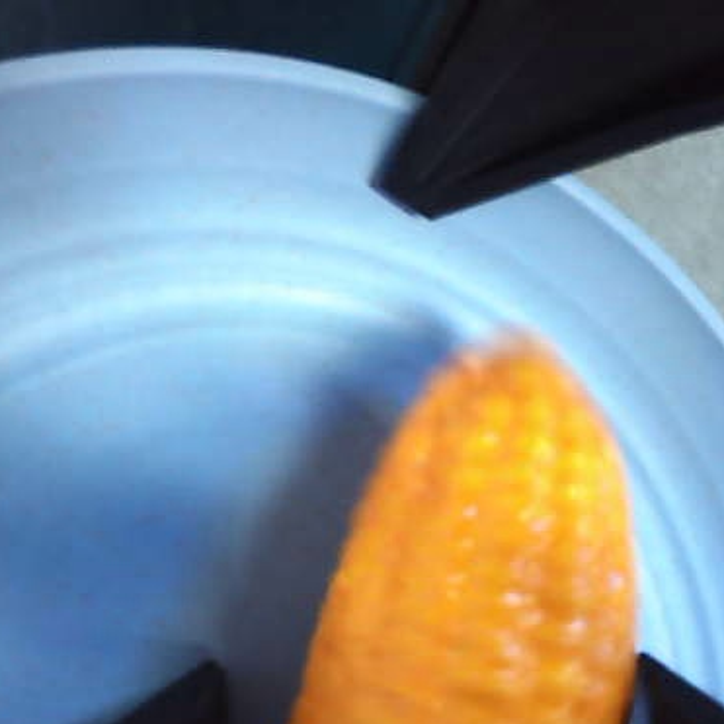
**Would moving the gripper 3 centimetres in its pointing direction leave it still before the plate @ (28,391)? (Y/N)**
N

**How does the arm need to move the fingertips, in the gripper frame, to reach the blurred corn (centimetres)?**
0.3 centimetres to the right / 1.3 centimetres up / 1.2 centimetres back

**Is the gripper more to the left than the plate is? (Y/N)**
N

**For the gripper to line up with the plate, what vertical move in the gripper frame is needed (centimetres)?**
3.7 centimetres up

